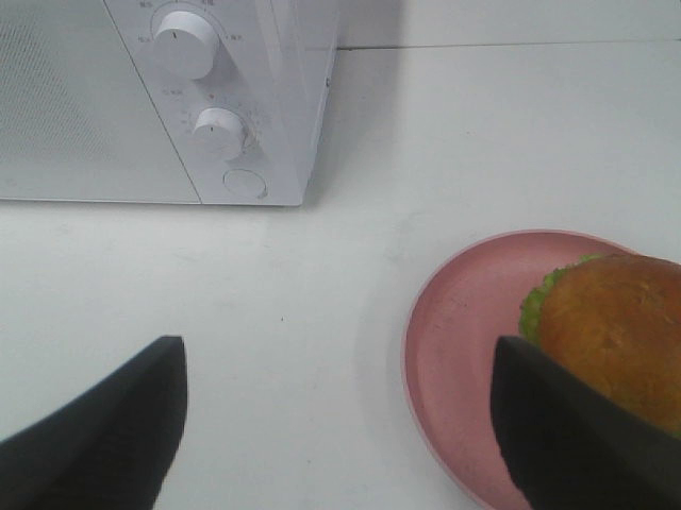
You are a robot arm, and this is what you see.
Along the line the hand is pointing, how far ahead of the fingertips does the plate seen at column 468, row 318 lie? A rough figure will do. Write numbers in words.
Twenty-four centimetres
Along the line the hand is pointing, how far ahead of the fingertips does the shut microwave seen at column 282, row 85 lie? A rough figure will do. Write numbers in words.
Twenty-nine centimetres
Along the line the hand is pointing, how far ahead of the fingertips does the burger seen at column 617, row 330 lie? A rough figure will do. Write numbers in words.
Fourteen centimetres
